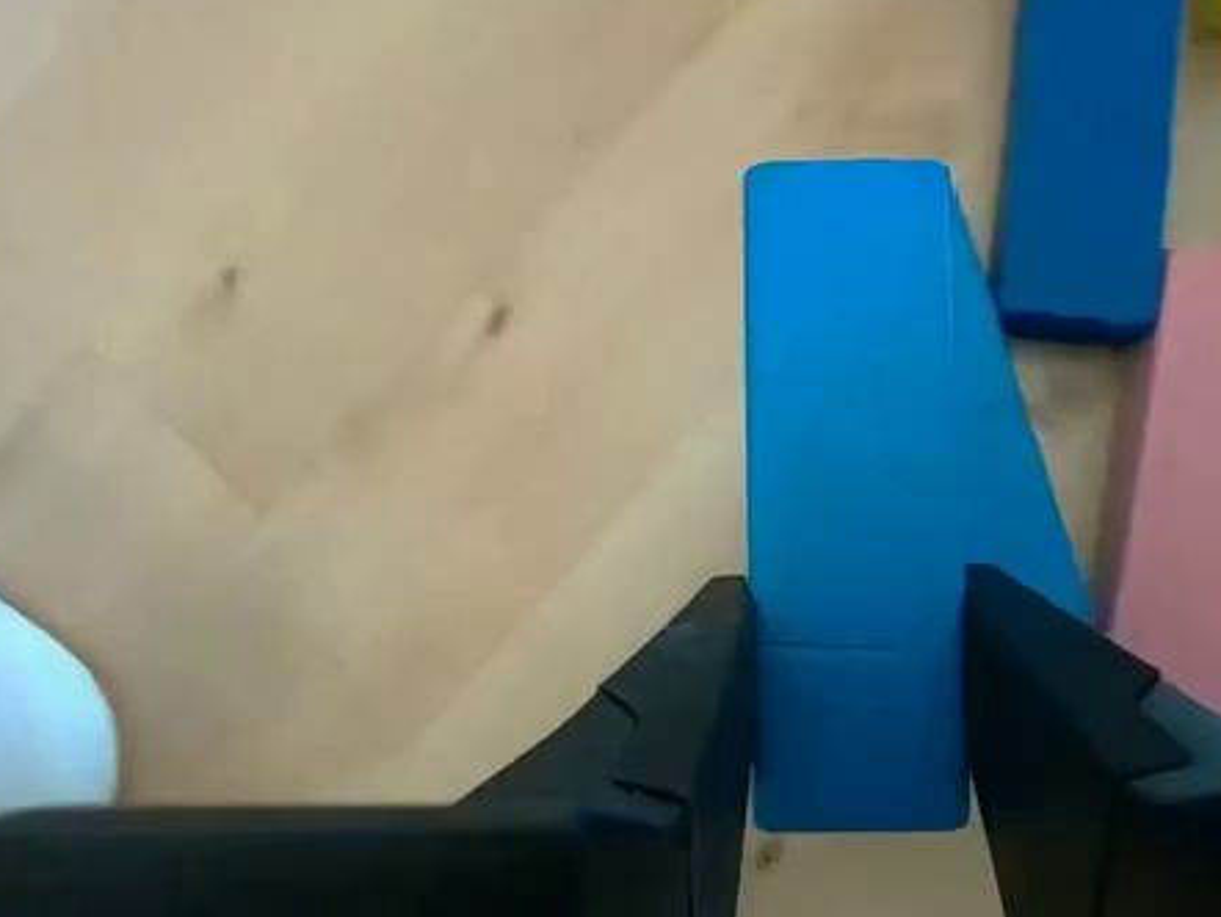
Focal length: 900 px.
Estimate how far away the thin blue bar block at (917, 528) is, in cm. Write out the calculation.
True size ~ 7.3 cm
Edges: (911, 162), (922, 830)
Size in pixels = sqrt((922 - 911)**2 + (830 - 162)**2) = 668 px
Distance from the camera = focal length * true size / size in pixels = 900 * 7.3 / 668 = 9.8 cm
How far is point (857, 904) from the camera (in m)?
0.14
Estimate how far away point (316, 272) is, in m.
0.16
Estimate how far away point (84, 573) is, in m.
0.16
